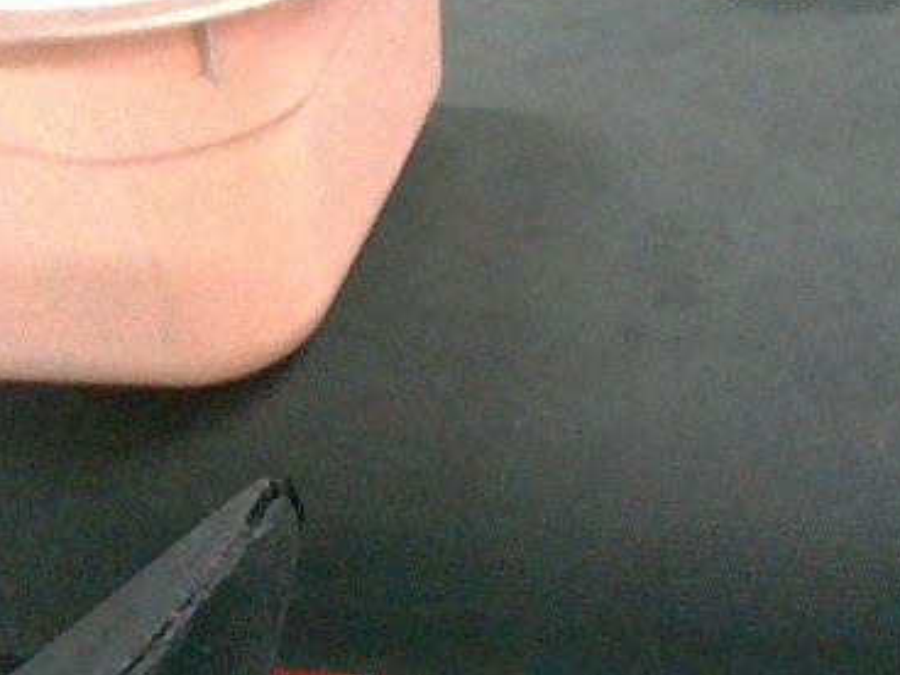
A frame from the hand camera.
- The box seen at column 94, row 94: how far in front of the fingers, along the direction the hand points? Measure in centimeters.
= 16.5
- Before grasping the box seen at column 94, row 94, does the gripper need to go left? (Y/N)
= Y.
